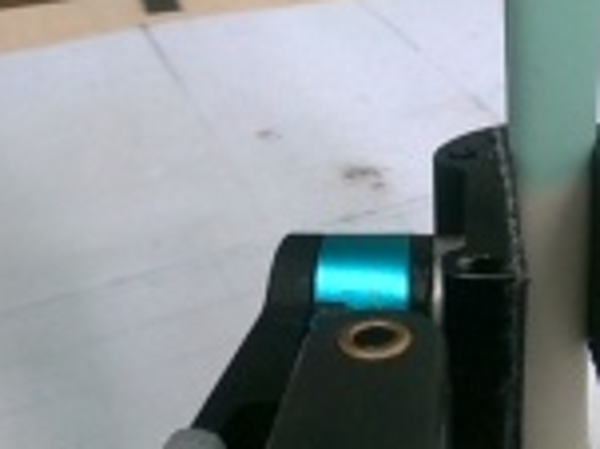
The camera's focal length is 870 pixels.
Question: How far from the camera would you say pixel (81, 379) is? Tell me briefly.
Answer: The camera is 27.8 centimeters from pixel (81, 379).

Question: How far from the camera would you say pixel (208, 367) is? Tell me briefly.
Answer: The camera is 28.0 centimeters from pixel (208, 367).

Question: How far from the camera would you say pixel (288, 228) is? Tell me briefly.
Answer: The camera is 33.4 centimeters from pixel (288, 228).

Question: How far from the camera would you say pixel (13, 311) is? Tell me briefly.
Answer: The camera is 30.4 centimeters from pixel (13, 311).

